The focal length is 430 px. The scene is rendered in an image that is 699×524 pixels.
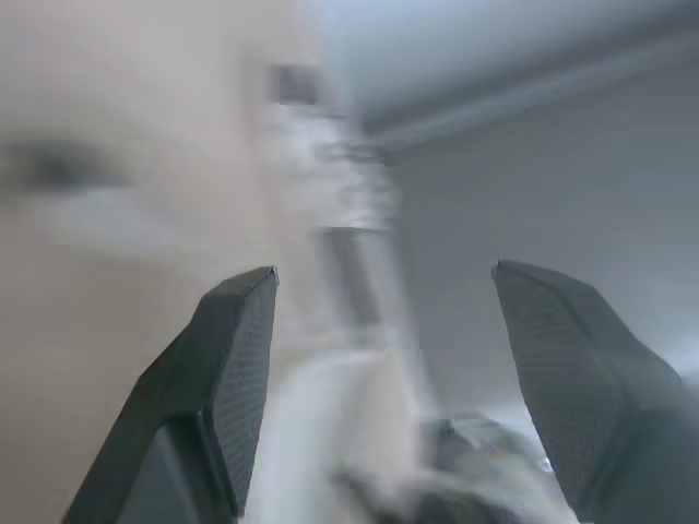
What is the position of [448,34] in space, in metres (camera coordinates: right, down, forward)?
(0.206, -0.477, 0.905)

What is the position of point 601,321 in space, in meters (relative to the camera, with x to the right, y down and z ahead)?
(0.040, 0.010, 0.068)

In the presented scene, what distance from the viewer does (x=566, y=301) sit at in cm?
7.3

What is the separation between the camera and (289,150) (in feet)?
1.084

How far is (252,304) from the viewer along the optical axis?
0.079m

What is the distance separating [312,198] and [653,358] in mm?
287

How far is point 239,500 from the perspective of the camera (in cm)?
6.8

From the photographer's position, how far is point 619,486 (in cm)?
6.0

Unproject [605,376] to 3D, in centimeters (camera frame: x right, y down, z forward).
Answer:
(3.7, 1.7, 6.1)

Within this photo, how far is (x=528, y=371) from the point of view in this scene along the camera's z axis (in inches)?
3.37

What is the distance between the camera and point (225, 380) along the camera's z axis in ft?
0.209

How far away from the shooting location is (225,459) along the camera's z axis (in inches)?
2.48

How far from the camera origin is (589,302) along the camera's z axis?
0.239ft
